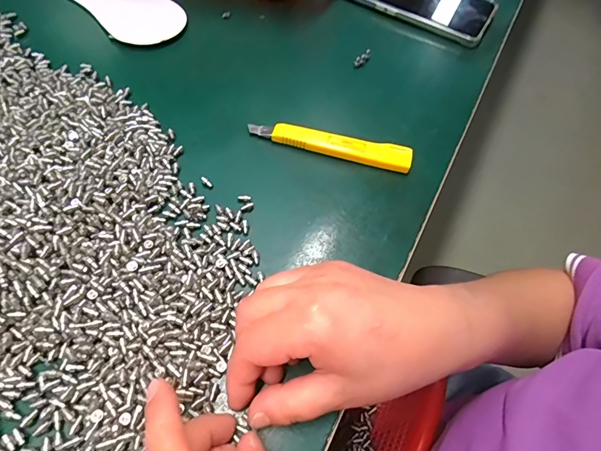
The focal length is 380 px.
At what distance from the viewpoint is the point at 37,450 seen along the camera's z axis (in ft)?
0.67

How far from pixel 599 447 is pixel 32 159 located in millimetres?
381

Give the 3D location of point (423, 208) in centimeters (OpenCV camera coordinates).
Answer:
(9.5, -1.3, 29.7)

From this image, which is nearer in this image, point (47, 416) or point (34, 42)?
point (47, 416)

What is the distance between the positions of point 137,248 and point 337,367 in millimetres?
157

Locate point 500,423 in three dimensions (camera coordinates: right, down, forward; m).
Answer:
(0.116, 0.115, 0.222)

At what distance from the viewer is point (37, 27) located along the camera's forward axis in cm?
37.0

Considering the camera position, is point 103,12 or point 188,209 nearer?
point 188,209

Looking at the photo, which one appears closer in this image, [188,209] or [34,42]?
[188,209]

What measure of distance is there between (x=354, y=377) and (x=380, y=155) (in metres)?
0.18

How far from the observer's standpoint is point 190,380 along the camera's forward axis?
219 millimetres

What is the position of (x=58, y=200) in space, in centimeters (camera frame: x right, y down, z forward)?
(-16.3, -1.7, 26.0)

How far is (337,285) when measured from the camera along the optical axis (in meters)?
0.20

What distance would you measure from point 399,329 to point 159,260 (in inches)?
6.33

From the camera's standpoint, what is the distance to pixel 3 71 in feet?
1.10

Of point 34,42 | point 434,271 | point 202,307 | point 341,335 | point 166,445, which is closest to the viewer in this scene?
point 166,445

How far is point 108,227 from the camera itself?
0.27 meters

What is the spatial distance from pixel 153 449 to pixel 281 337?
71 millimetres

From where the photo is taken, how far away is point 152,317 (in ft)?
0.78

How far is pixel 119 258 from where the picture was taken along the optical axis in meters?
0.25

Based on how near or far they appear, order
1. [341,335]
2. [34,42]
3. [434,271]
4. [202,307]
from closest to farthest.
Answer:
[341,335], [202,307], [34,42], [434,271]

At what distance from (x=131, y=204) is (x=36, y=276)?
7.4cm

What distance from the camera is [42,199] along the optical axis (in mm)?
257
